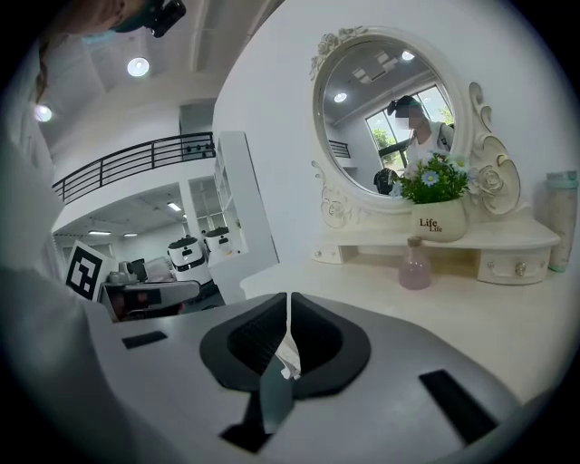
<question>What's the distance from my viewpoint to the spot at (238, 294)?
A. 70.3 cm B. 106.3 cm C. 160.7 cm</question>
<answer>B. 106.3 cm</answer>
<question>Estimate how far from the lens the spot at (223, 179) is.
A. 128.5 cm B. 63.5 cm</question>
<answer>A. 128.5 cm</answer>
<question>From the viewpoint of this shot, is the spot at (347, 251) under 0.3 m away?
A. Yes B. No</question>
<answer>B. No</answer>
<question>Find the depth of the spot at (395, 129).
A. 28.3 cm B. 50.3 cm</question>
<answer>A. 28.3 cm</answer>
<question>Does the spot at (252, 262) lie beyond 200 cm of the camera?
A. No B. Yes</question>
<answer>A. No</answer>
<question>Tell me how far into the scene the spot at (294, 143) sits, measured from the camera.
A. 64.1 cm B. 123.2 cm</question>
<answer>A. 64.1 cm</answer>
